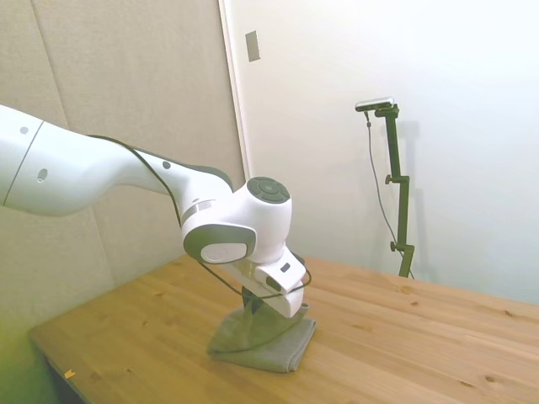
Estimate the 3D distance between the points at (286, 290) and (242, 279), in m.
0.133
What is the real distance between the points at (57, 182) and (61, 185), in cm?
0.5
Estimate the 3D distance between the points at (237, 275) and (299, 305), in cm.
13.9
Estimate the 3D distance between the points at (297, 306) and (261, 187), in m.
0.244
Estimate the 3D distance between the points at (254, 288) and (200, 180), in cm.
24.0
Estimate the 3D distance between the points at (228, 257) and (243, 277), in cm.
15.7
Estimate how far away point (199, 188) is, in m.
0.537
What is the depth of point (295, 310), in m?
0.599
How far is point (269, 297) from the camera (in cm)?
62.6
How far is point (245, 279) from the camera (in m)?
0.651
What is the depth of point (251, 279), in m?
0.637
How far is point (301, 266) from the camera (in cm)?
58.9
